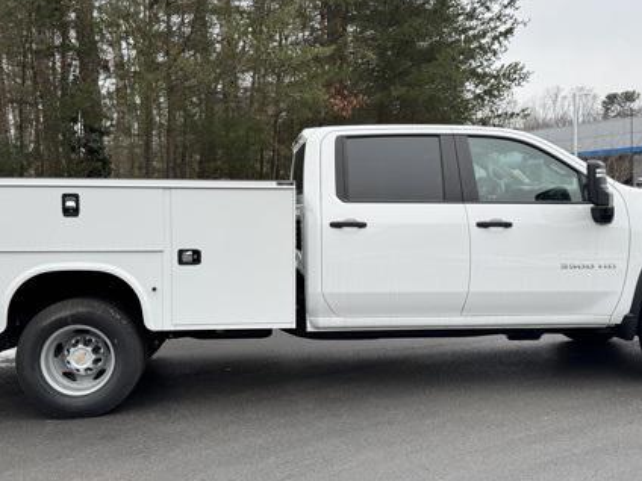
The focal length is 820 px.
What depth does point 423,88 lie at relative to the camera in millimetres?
21464

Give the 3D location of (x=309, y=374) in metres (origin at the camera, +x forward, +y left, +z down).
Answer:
(7.17, 0.10, 1.18)

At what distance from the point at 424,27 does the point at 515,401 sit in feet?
55.9

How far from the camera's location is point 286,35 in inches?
690

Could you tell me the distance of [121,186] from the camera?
18.3ft

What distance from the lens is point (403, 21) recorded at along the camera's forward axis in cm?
2179

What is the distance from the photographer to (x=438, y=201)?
6225mm

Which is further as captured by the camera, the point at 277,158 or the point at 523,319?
the point at 277,158

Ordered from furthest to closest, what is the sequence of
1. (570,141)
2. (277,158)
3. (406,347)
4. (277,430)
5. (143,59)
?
(570,141) → (277,158) → (143,59) → (406,347) → (277,430)

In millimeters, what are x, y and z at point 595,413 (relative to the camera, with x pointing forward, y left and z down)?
(5839, -1971, 1243)

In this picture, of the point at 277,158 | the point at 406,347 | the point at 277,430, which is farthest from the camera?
the point at 277,158

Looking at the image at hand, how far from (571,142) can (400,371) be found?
5179 cm

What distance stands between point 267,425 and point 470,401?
160cm

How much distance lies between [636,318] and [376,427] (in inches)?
92.6

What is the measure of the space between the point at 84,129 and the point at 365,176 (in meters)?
12.7

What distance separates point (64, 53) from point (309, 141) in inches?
492

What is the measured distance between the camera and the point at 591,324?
21.1 ft

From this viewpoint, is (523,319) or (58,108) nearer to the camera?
(523,319)

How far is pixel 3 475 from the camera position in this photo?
15.6 feet

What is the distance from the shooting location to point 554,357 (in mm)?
7757

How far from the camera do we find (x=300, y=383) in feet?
22.5

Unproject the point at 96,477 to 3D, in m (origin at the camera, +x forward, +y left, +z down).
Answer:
(4.71, 1.30, 1.37)

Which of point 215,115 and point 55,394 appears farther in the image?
point 215,115
